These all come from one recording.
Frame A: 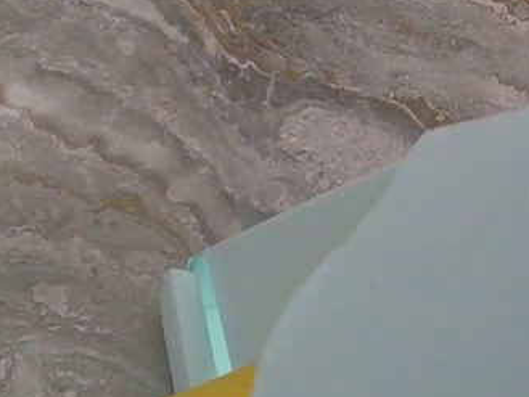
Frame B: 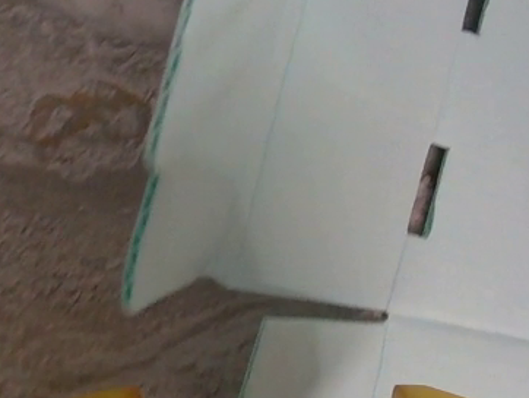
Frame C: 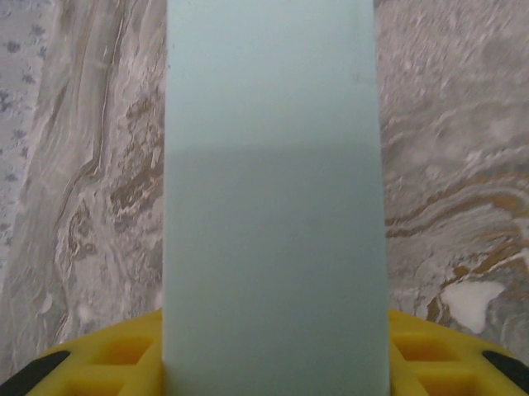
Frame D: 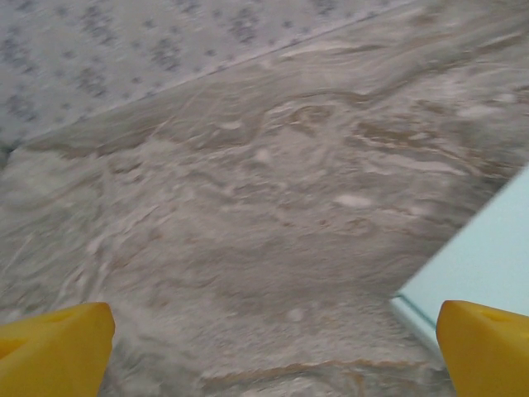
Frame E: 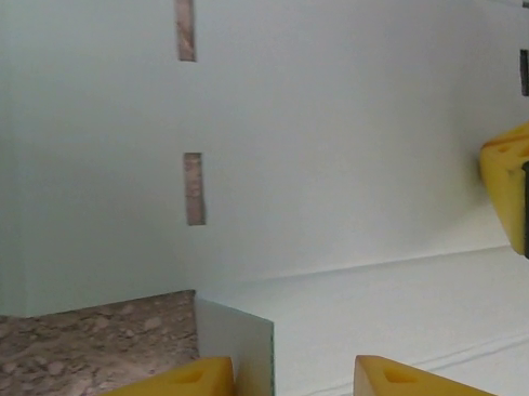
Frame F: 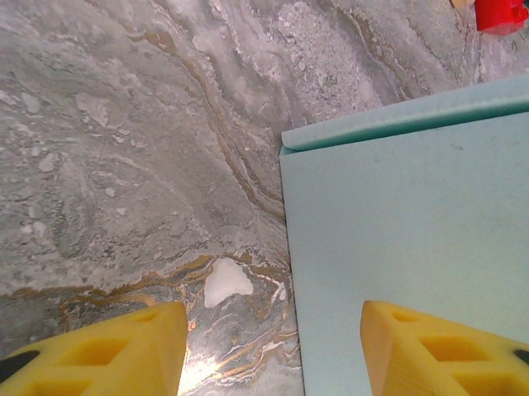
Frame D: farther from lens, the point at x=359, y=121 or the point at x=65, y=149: The point at x=65, y=149.
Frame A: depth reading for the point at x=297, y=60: 23.7 cm.
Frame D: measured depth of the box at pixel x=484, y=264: 20.9 cm.
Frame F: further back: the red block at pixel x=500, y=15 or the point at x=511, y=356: The red block at pixel x=500, y=15.
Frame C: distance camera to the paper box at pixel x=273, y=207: 5.9 cm.
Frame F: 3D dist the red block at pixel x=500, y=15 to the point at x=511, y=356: 30.5 cm.
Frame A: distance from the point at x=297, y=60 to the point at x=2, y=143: 10.6 cm.
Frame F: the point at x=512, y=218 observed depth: 8.0 cm.
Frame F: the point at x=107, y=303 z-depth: 10.1 cm.
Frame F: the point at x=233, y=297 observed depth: 12.8 cm.
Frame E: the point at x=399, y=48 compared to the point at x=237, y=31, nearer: The point at x=237, y=31.
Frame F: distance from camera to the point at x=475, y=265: 8.7 cm.
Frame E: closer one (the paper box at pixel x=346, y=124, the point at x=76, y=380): The point at x=76, y=380.
